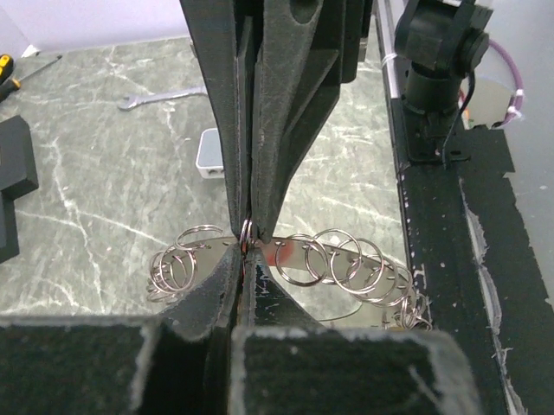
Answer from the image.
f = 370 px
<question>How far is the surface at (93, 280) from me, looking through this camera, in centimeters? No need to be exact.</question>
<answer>Its depth is about 43 cm.</answer>
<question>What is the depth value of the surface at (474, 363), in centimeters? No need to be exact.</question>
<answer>33 cm or so.</answer>
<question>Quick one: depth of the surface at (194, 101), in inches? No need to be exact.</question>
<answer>Roughly 23 in from the viewpoint.</answer>
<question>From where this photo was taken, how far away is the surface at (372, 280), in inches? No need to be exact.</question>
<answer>Close to 15 in.</answer>
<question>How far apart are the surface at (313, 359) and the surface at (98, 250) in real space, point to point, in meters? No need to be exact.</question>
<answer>Around 0.48 m.</answer>
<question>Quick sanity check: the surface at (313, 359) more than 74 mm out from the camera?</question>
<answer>Nope</answer>
